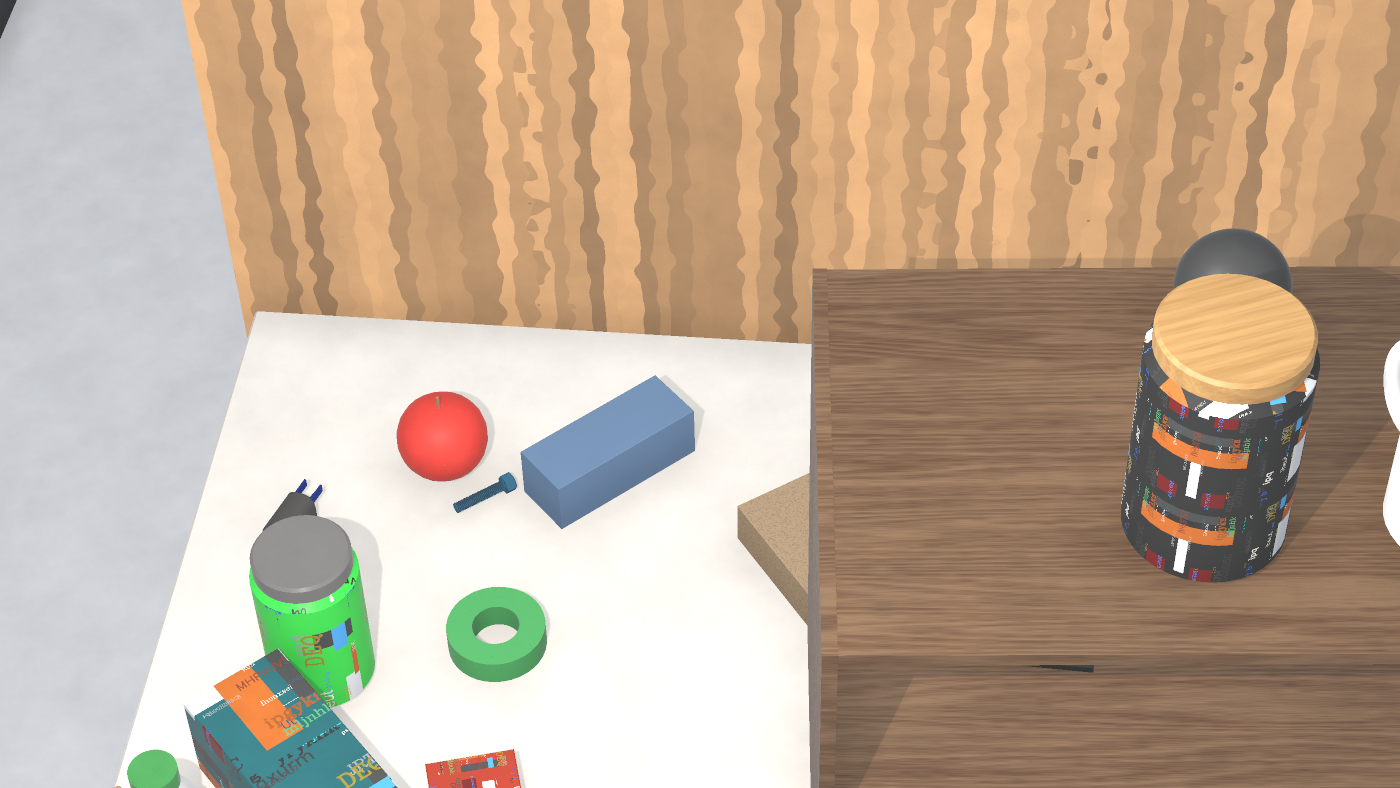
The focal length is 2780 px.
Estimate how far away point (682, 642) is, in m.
1.89
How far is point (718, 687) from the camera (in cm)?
186.2
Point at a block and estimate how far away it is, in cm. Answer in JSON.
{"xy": [608, 451], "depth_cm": 195.2}
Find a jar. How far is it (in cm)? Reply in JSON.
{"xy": [1219, 427], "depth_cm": 138.3}
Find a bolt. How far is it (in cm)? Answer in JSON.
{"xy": [487, 492], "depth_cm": 197.3}
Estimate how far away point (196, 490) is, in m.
2.85
